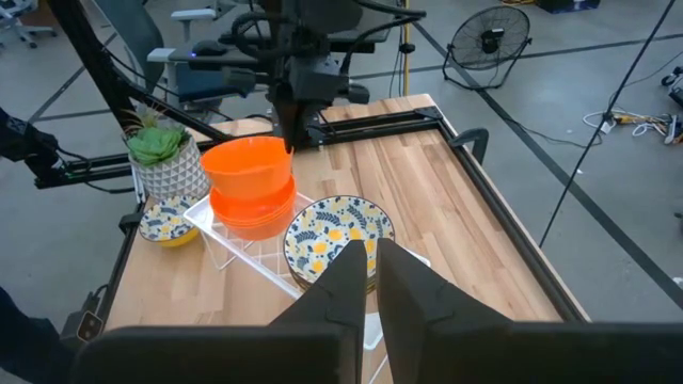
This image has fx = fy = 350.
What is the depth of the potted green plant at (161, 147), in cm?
71.2
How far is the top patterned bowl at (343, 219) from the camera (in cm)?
40.8
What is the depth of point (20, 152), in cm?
75.4
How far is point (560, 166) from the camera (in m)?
2.05
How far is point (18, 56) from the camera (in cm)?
385.4
